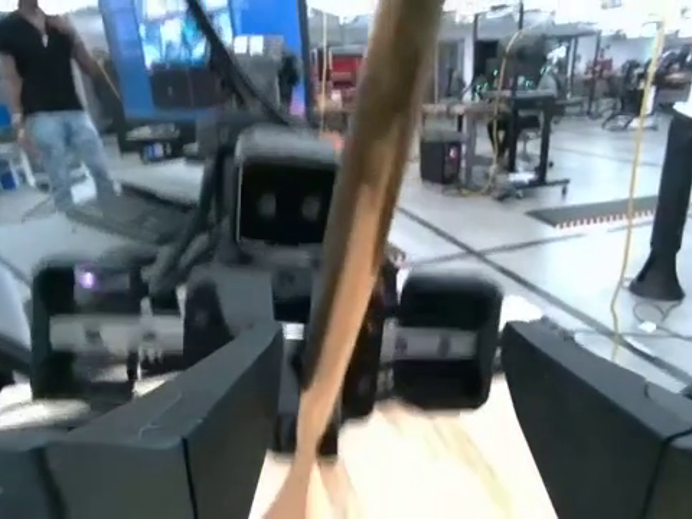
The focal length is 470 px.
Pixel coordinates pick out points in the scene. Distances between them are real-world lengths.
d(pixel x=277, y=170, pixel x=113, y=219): 95.1 cm
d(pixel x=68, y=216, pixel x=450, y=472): 102.6 cm
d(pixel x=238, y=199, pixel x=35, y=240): 96.6 cm
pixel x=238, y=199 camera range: 19.8 cm
